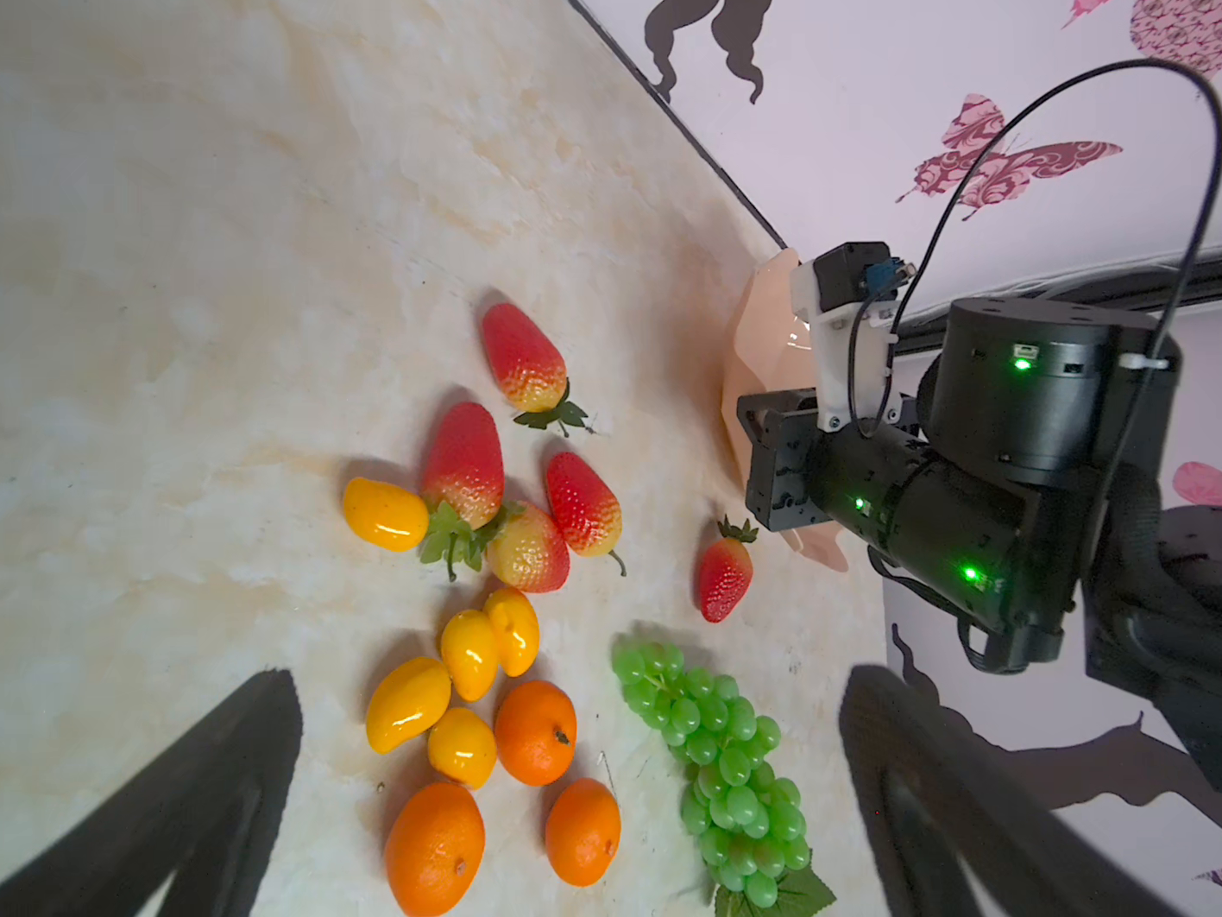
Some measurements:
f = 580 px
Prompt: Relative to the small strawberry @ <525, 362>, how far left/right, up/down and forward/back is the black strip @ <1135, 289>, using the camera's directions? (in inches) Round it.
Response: right: 29; up: 4; forward: 16

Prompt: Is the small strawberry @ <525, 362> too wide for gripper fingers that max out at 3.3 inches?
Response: no

